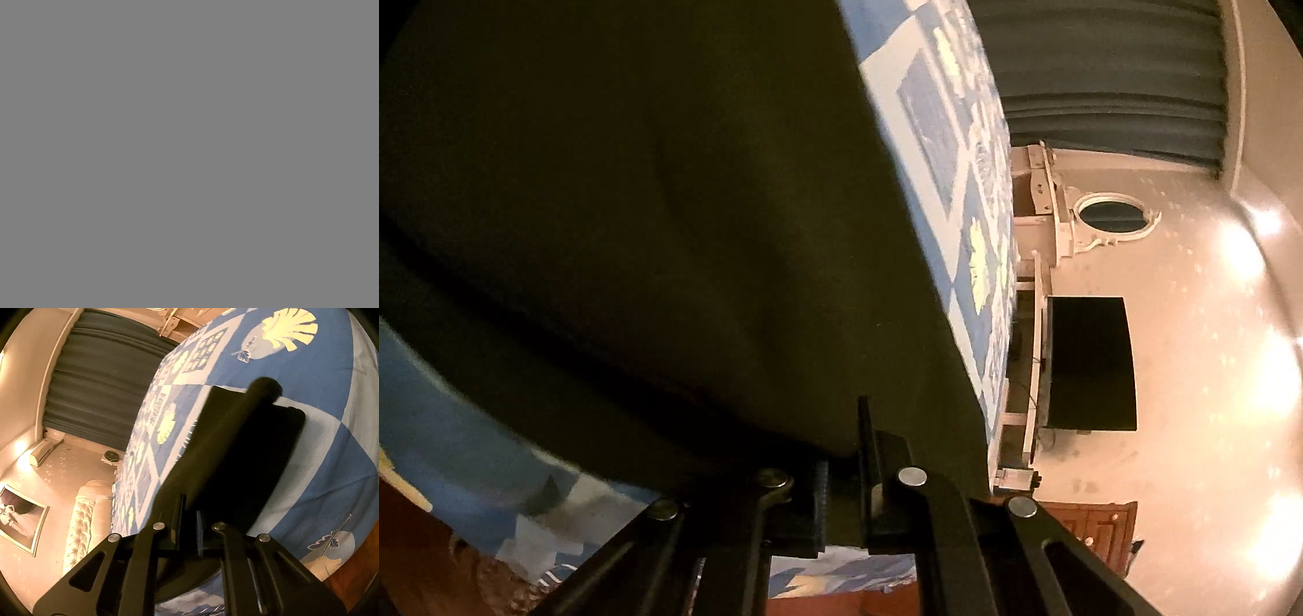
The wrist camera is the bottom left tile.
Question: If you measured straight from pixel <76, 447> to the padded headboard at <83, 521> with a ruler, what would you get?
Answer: about 2.26 m

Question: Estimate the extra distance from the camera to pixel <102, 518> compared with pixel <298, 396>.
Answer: about 1.36 m

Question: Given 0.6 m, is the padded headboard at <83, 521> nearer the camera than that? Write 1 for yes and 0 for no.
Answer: 0

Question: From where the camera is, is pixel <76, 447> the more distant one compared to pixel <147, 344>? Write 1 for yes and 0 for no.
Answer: 1

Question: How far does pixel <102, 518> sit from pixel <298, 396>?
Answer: about 1.94 m

